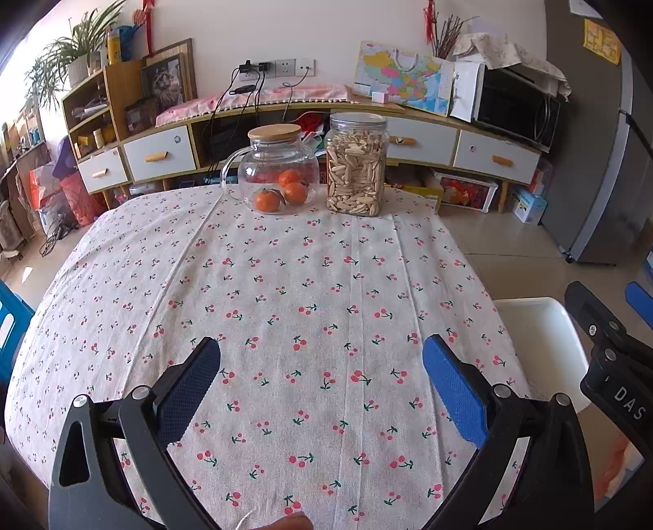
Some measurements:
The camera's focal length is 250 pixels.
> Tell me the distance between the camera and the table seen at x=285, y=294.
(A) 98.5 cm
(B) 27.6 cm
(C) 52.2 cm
B
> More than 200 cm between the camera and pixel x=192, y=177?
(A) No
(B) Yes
A
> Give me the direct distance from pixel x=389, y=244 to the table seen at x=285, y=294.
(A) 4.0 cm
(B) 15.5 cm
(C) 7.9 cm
B
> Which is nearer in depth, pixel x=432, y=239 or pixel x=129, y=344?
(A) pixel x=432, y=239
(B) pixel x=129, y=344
B
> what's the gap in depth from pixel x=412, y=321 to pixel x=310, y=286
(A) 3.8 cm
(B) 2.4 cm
A
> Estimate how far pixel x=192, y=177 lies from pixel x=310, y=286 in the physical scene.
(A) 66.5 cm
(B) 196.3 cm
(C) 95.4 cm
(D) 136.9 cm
C
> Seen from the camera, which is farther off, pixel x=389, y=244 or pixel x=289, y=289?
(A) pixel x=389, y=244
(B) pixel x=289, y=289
A
